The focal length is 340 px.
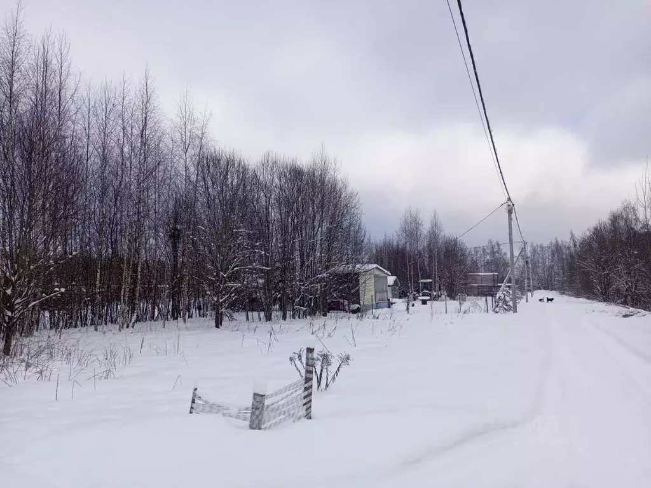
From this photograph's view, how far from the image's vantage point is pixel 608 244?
100 feet

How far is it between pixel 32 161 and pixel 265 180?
48.6 ft

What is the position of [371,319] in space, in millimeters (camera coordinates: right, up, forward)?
(2651, -4333, 19422)

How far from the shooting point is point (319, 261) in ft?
75.0

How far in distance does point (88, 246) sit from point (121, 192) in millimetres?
3583

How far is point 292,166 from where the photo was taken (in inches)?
942

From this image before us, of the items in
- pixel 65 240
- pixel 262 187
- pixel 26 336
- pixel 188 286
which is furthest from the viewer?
pixel 262 187

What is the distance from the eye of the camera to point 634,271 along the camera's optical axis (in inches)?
977

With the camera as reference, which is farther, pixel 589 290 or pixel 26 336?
pixel 589 290

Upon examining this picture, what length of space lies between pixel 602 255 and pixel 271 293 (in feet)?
101

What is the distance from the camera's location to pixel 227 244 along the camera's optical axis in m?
16.4

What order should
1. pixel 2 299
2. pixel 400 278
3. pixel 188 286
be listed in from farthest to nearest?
pixel 400 278 > pixel 188 286 > pixel 2 299

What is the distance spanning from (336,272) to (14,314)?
16.8 m

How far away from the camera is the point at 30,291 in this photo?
935cm

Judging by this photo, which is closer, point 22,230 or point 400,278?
point 22,230

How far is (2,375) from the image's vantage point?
6.66 m

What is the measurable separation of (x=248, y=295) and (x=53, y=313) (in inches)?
377

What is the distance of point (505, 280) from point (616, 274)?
11792mm

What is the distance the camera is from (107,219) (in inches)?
733

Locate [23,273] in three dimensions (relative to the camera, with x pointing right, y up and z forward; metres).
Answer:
(-8.27, -0.81, 9.23)

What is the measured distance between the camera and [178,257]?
773 inches

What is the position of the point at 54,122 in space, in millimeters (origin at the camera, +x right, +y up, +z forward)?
(-8870, 3962, 11047)

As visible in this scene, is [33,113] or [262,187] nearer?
[33,113]
